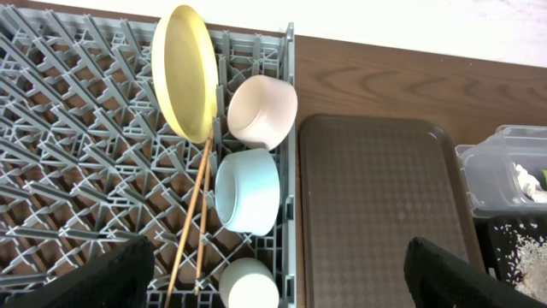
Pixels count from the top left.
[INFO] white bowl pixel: (260,111)
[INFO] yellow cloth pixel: can't see any yellow cloth
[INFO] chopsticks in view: yes
